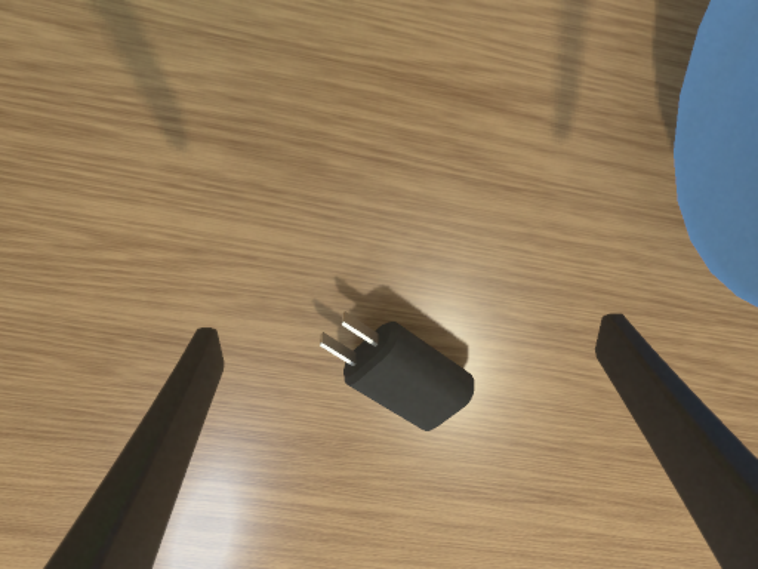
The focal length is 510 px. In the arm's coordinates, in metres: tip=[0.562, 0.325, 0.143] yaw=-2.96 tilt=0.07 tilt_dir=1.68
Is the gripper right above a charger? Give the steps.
Charger: at (403, 374)
Going straight down, the gripper lands at: (401, 256)
Error right in the picture ~ 0.000 m
Error up in the picture ~ -0.040 m
Picture right, in the arm's axes = (cos(yaw), sin(yaw)) = (cos(-2.96), sin(-2.96)) = (-0.984, -0.181)
Picture up, in the arm's axes = (-sin(yaw), cos(yaw)) = (0.181, -0.984)
Move = error right * picture right + error up * picture up = 0.000 * (-0.984, -0.181) + (-0.040) * (0.181, -0.984) = (-0.007, 0.039) m
Target = tip + move = (0.562, 0.325) + (-0.007, 0.039) = (0.555, 0.364) m
Distance to move = sqrt((-0.007)**2 + 0.039**2) = 0.040 m
Lined up (within 0.02 m)? 0.040 >= 0.02, so no
